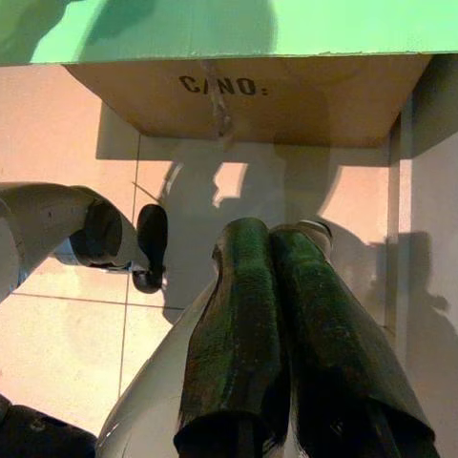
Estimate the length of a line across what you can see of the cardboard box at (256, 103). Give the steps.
True size ≈ 41.8 cm
Endpoints: (109, 106), (405, 100)
Size in pixels = √((405 - 109)² + (106 - 100)²) = 296 px
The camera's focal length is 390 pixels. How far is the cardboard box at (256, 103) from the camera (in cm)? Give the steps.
Depth = focal length × true size / size in pixels = 390 × 41.8 / 296 = 55.1 cm
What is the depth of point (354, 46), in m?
0.259
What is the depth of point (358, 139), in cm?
61.8
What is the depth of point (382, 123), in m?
0.531
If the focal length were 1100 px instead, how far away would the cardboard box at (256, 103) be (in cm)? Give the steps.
Depth = focal length × true size / size in pixels = 1100 × 41.8 / 296 = 155.3 cm
